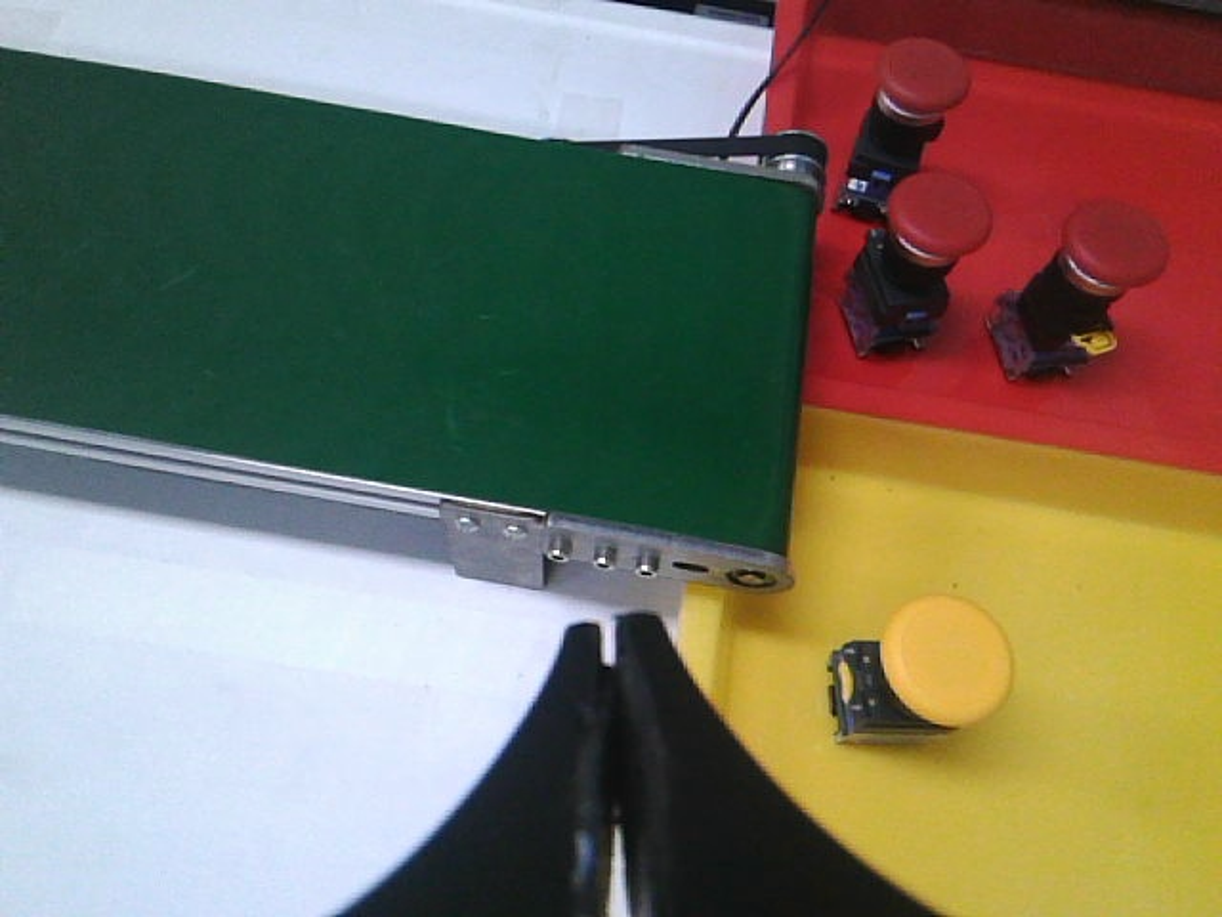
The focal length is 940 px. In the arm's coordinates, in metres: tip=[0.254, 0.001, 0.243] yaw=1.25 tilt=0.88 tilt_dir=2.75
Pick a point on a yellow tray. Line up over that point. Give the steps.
Yellow tray: pixel (1075, 803)
Going straight down, the gripper lands at: (579, 874)
Offset right in the picture: about 0.171 m
Offset up in the picture: about 0.021 m
Picture right, in the arm's axes = (cos(yaw), sin(yaw)) = (cos(1.25), sin(1.25)) = (0.315, 0.949)
Picture up, in the arm's axes = (-sin(yaw), cos(yaw)) = (-0.949, 0.315)
Move = offset right * picture right + offset up * picture up = 0.171 * (0.315, 0.949) + 0.021 * (-0.949, 0.315) = (0.034, 0.169) m
New position = tip + move = (0.254, 0.001) + (0.034, 0.169) = (0.288, 0.170) m
Length of the move = sqrt(0.034^2 + 0.169^2) = 0.172 m
Already lined up (within 0.02 m)? 0.172 >= 0.02, so no
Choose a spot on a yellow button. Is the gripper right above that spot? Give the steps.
Yellow button: pixel (948, 663)
Going straight down, the gripper lands at: (579, 874)
Offset right in the picture: about 0.103 m
Offset up in the picture: about 0.047 m
Picture right, in the arm's axes = (cos(yaw), sin(yaw)) = (cos(1.25), sin(1.25)) = (0.315, 0.949)
Picture up, in the arm's axes = (-sin(yaw), cos(yaw)) = (-0.949, 0.315)
Move = offset right * picture right + offset up * picture up = 0.103 * (0.315, 0.949) + 0.047 * (-0.949, 0.315) = (-0.012, 0.113) m
New position = tip + move = (0.254, 0.001) + (-0.012, 0.113) = (0.242, 0.114) m
Length of the move = sqrt((-0.012)^2 + 0.113^2) = 0.114 m
Lined up (within 0.02 m)? 0.114 >= 0.02, so no
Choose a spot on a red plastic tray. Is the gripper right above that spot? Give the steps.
Red plastic tray: pixel (1045, 142)
Going straight down, the gripper lands at: (579, 874)
Offset right in the picture: about 0.228 m
Offset up in the picture: about 0.322 m
Picture right, in the arm's axes = (cos(yaw), sin(yaw)) = (cos(1.25), sin(1.25)) = (0.315, 0.949)
Picture up, in the arm's axes = (-sin(yaw), cos(yaw)) = (-0.949, 0.315)
Move = offset right * picture right + offset up * picture up = 0.228 * (0.315, 0.949) + 0.322 * (-0.949, 0.315) = (-0.234, 0.318) m
New position = tip + move = (0.254, 0.001) + (-0.234, 0.318) = (0.020, 0.319) m
Length of the move = sqrt((-0.234)^2 + 0.318^2) = 0.395 m
Lined up (within 0.02 m)? 0.395 >= 0.02, so no
